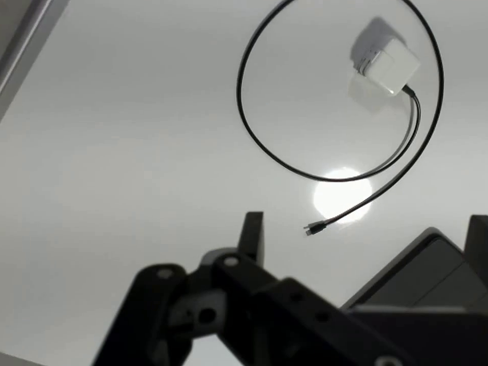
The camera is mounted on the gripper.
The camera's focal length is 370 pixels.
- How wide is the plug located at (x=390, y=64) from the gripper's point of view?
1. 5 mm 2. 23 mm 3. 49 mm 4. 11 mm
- 3. 49 mm
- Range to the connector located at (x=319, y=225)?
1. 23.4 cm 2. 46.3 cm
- 2. 46.3 cm
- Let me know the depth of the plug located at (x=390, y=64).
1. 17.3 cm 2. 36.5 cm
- 2. 36.5 cm
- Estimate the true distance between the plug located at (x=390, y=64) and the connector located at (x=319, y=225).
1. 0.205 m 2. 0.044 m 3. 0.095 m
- 1. 0.205 m
